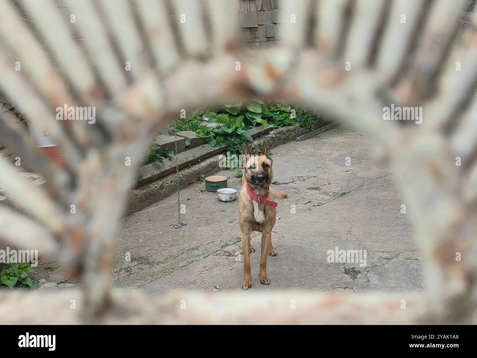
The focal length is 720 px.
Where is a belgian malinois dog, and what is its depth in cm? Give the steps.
Position in the image: (257, 210)
Edge pixels: (250, 287), (264, 143)
Size in pixels = sqrt((264 - 250)^2 + (287 - 143)^2) = 145 px
True size ≈ 90.9 cm
Distance from the camera = focal length * true size / size in pixels = 720 * 90.9 / 145 = 451.4 cm
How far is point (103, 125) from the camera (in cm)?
236.2
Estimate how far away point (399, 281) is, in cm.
448.0
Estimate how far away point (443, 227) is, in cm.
234.3
